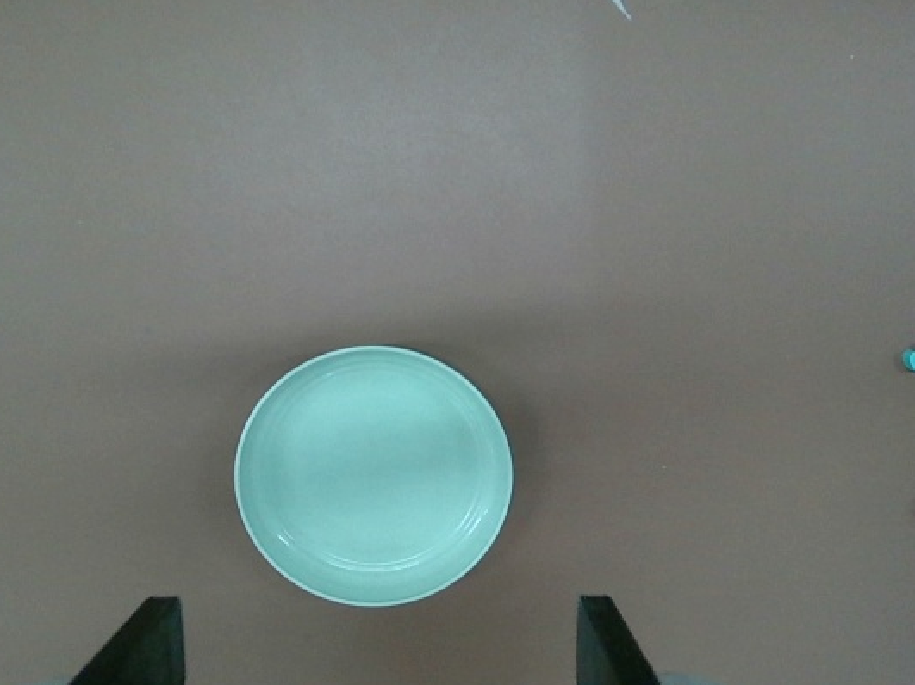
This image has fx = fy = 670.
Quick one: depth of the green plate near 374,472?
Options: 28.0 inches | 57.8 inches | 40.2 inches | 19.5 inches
19.5 inches
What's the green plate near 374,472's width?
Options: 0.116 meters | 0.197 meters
0.197 meters
